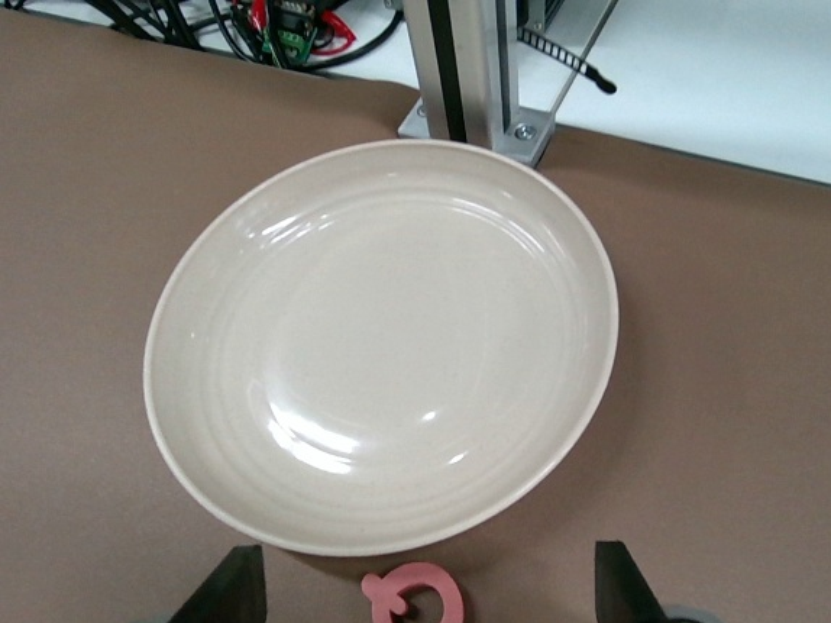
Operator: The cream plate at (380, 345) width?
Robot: Measured across, the cream plate at (380, 345) comes to 7.6 in.
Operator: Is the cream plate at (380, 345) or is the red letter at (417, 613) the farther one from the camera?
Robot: Comparing the cream plate at (380, 345) with the red letter at (417, 613), the object at greater depth is the cream plate.
